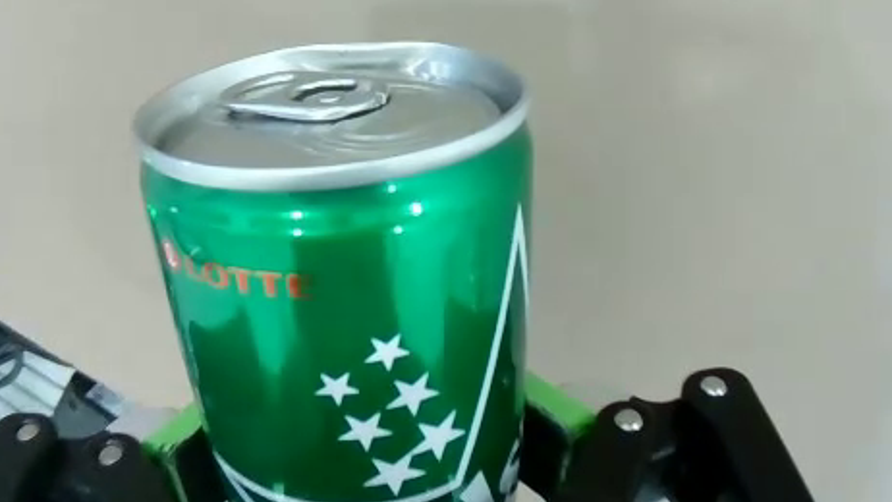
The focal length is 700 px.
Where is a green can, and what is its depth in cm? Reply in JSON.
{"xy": [336, 192], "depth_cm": 7.9}
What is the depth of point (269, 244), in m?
0.08
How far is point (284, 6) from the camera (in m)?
0.20
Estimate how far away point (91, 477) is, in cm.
9.4
